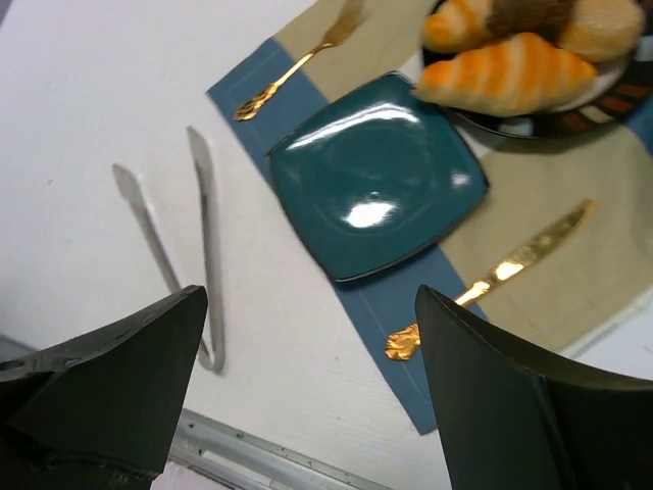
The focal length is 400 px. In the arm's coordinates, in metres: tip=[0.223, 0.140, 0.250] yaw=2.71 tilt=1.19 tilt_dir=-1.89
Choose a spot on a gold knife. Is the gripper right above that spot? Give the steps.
Gold knife: pixel (402, 344)
Going straight down, the gripper lands at: (391, 339)
Offset right in the image ≈ 0.010 m
Offset up in the image ≈ -0.004 m
Image right, in the arm's axes = (cos(yaw), sin(yaw)) = (cos(2.71), sin(2.71)) = (-0.908, 0.418)
Image up, in the arm's axes = (-sin(yaw), cos(yaw)) = (-0.418, -0.908)
Move = offset right × image right + offset up × image up = 0.010 × (-0.908, 0.418) + (-0.004) × (-0.418, -0.908) = (-0.007, 0.008) m
New position = tip + move = (0.223, 0.140) + (-0.007, 0.008) = (0.216, 0.148) m
Length of the move = √((-0.007)² + 0.008²) = 0.011 m
Lined up (within 0.02 m)? 0.011 < 0.02, so yes
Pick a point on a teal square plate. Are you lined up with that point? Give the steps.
Teal square plate: pixel (378, 176)
Going straight down, the gripper lands at: (391, 339)
Offset right in the image ≈ -0.005 m
Offset up in the image ≈ 0.157 m
Image right, in the arm's axes = (cos(yaw), sin(yaw)) = (cos(2.71), sin(2.71)) = (-0.908, 0.418)
Image up, in the arm's axes = (-sin(yaw), cos(yaw)) = (-0.418, -0.908)
Move = offset right × image right + offset up × image up = -0.005 × (-0.908, 0.418) + 0.157 × (-0.418, -0.908) = (-0.061, -0.145) m
New position = tip + move = (0.223, 0.140) + (-0.061, -0.145) = (0.162, -0.005) m
Length of the move = √((-0.061)² + (-0.145)²) = 0.157 m
Lined up (within 0.02 m)? 0.157 ≥ 0.02, so no
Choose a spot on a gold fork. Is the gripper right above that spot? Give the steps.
Gold fork: pixel (248, 112)
Going straight down, the gripper lands at: (391, 339)
Offset right in the image ≈ -0.160 m
Offset up in the image ≈ 0.266 m
Image right, in the arm's axes = (cos(yaw), sin(yaw)) = (cos(2.71), sin(2.71)) = (-0.908, 0.418)
Image up, in the arm's axes = (-sin(yaw), cos(yaw)) = (-0.418, -0.908)
Move = offset right × image right + offset up × image up = -0.160 × (-0.908, 0.418) + 0.266 × (-0.418, -0.908) = (0.034, -0.308) m
New position = tip + move = (0.223, 0.140) + (0.034, -0.308) = (0.257, -0.168) m
Length of the move = √(0.034² + (-0.308)²) = 0.310 m
Lined up (within 0.02 m)? 0.310 ≥ 0.02, so no
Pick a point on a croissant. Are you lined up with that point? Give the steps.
Croissant: pixel (515, 76)
Going straight down, the gripper lands at: (391, 339)
Offset right in the image ≈ 0.122 m
Offset up in the image ≈ 0.215 m
Image right, in the arm's axes = (cos(yaw), sin(yaw)) = (cos(2.71), sin(2.71)) = (-0.908, 0.418)
Image up, in the arm's axes = (-sin(yaw), cos(yaw)) = (-0.418, -0.908)
Move = offset right × image right + offset up × image up = 0.122 × (-0.908, 0.418) + 0.215 × (-0.418, -0.908) = (-0.201, -0.144) m
New position = tip + move = (0.223, 0.140) + (-0.201, -0.144) = (0.022, -0.004) m
Length of the move = √((-0.201)² + (-0.144)²) = 0.247 m
Lined up (within 0.02 m)? 0.247 ≥ 0.02, so no
